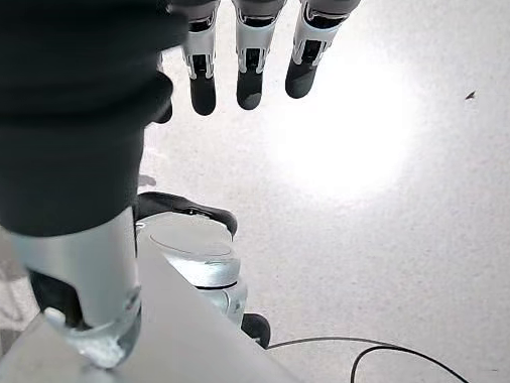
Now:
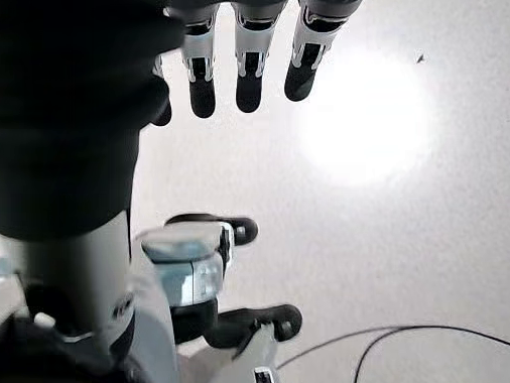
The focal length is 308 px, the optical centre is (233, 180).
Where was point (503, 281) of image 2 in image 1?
[475, 339]
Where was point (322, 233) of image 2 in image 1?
[313, 249]
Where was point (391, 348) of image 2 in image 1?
[350, 378]
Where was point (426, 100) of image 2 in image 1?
[459, 140]
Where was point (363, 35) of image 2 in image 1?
[417, 50]
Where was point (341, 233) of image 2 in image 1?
[333, 254]
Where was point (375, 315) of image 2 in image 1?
[343, 344]
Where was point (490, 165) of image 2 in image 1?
[498, 224]
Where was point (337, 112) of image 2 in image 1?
[366, 125]
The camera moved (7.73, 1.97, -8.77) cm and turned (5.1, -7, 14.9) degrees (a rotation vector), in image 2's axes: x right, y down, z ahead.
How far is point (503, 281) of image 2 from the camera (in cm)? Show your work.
In image 1: (475, 339)
Lens distortion: small
Without the rotation = (475, 339) rotated by (-5.1, 7, -14.9) degrees = (601, 312)
Shift in x = 601 - 503 = 98 px
Pixels from centre = 601 - 233 = 368 px
Depth = (focal length × move right - pixels from centre × move ahead) / shift = (308 × 7.73 - 368 × (-8.77)) / 98 = (2380.84 - (-3227.36)) / 98 = 5608.2 / 98 = 57.2 cm
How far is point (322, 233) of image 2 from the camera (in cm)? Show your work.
In image 1: (313, 249)
Lens distortion: small
Without the rotation = (313, 249) rotated by (-5.1, 7, -14.9) degrees = (377, 252)
Shift in x = 377 - 322 = 55 px
Pixels from centre = 377 - 233 = 144 px
Depth = (focal length × move right - pixels from centre × move ahead) / shift = (308 × 7.73 - 144 × (-8.77)) / 55 = (2380.84 - (-1262.88)) / 55 = 3643.72 / 55 = 66.2 cm
